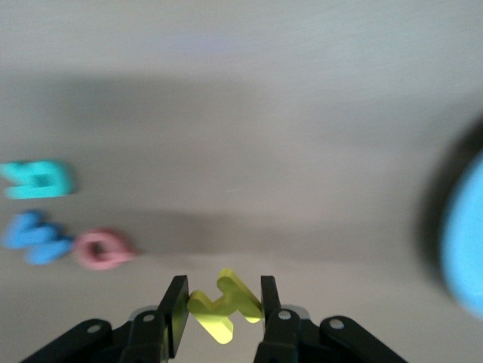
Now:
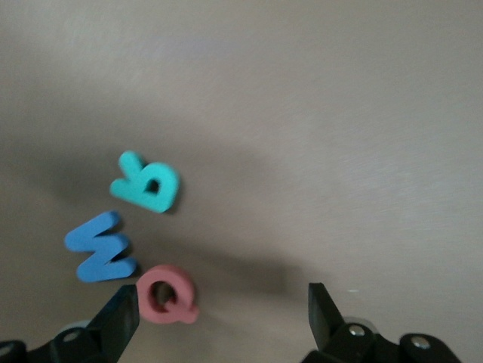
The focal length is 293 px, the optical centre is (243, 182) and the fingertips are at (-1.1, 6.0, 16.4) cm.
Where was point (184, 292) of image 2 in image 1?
[114, 242]
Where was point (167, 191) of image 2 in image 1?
[55, 179]
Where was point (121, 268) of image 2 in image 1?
[58, 246]
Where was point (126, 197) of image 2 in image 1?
[24, 195]
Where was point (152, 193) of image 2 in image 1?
[44, 186]
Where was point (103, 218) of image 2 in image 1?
[17, 219]
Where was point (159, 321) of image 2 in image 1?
[105, 267]
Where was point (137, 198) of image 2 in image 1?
[35, 192]
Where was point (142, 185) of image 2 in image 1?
[31, 183]
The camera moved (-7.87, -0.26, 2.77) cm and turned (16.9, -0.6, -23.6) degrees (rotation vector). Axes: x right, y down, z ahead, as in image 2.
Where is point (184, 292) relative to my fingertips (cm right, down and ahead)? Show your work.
In image 1: (114, 242)
Lens distortion: small
With the camera's turn undone = (114, 242) rotated by (-16.9, 0.6, 23.6) degrees = (75, 274)
Disparity in x = 75 - 184 = -109 px
Pixels from centre = 75 - 243 = -168 px
Depth = (focal length * move right - pixels from centre * move ahead) / disparity = (293 * (-7.87) - (-168) * 2.77) / (-109) = (-2305.91 - (-465.36)) / (-109) = -1840.55 / (-109) = 16.9 cm
Right of the camera = (x - centre x) * depth / focal length = (184 - 243) * 16.9 / 293 = -3.4 cm
Down from the camera = (y - centre y) * depth / focal length = (292 - 182) * 16.9 / 293 = 6.3 cm
From the fingertips = (right, down, depth) - fingertips = (-3.4, 6.3, 16.9) - (-1.1, 6.0, 16.4) = (-2.3, 0.3, 0.5) cm
If I closed now, would that point be between the fingertips? maybe
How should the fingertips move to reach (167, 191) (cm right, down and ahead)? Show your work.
In image 1: (55, 179)
Lens distortion: small
With the camera's turn undone = (55, 179) rotated by (-16.9, 0.6, 23.6) degrees = (58, 189)
Disparity in x = 58 - 167 = -109 px
Pixels from centre = 58 - 243 = -185 px
Depth = (focal length * move right - pixels from centre * move ahead) / disparity = (293 * (-7.87) - (-185) * 2.77) / (-109) = (-2305.91 - (-512.45)) / (-109) = -1793.46 / (-109) = 16.5 cm
Right of the camera = (x - centre x) * depth / focal length = (167 - 243) * 16.5 / 293 = -4.3 cm
Down from the camera = (y - centre y) * depth / focal length = (191 - 182) * 16.5 / 293 = 0.5 cm
From the fingertips = (right, down, depth) - fingertips = (-4.3, 0.5, 16.5) - (-1.1, 6.0, 16.4) = (-3.2, -5.5, 0.1) cm
If I closed now, would that point be between the fingertips? no
